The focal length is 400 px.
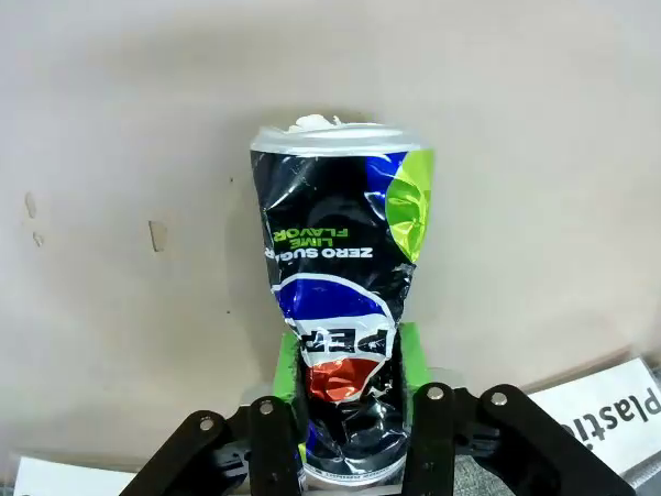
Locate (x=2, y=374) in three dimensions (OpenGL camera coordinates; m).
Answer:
(-0.169, -0.065, -0.148)

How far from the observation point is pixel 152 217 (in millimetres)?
141

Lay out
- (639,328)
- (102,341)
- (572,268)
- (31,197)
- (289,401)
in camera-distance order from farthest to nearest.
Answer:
1. (639,328)
2. (572,268)
3. (102,341)
4. (31,197)
5. (289,401)

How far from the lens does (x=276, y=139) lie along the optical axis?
0.105 metres

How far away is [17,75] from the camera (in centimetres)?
11.0

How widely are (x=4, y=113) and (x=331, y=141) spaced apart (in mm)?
132

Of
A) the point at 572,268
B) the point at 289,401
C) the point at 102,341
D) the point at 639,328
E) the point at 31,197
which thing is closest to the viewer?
the point at 289,401

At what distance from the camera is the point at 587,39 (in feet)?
0.488

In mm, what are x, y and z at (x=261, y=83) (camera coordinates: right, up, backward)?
(-25, 59, -133)

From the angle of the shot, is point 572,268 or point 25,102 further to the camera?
point 572,268

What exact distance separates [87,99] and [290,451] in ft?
0.443

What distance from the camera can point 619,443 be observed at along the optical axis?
0.175 metres

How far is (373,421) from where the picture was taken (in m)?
0.130

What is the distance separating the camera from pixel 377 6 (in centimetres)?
13.0

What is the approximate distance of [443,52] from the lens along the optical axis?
14.1 centimetres

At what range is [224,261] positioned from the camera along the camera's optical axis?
153mm

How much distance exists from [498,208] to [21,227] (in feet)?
0.682

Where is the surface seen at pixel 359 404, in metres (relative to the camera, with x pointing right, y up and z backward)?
(0.010, -0.053, -0.129)

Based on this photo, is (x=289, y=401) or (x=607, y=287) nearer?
(x=289, y=401)

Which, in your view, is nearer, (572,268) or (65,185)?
(65,185)

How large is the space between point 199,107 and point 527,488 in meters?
0.157

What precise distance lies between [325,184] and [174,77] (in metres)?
0.074

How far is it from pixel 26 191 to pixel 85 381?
0.092 m
